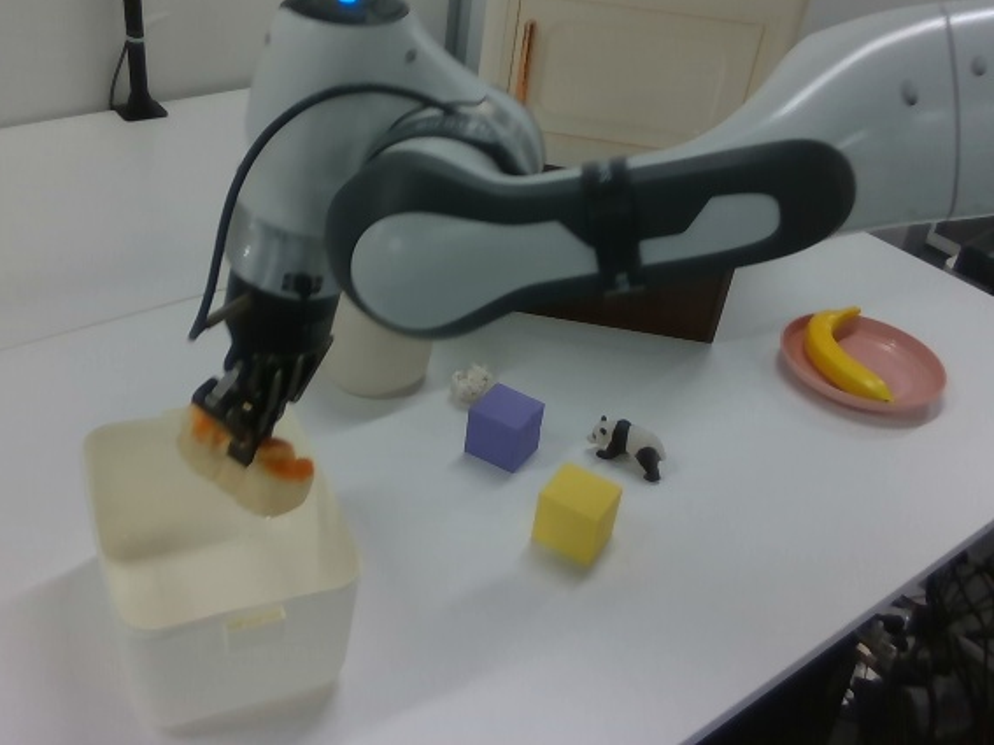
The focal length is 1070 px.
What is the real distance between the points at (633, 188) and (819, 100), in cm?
9.7
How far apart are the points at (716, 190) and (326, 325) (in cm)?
29.9
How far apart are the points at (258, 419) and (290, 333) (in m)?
0.098
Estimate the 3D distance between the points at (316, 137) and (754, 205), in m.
0.240
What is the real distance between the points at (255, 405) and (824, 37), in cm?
43.4
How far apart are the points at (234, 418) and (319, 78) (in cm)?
25.6
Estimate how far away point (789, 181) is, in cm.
49.6
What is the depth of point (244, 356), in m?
0.704
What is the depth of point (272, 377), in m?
0.726
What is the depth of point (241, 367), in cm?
70.6
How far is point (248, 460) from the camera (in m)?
0.791
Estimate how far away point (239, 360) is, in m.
0.710
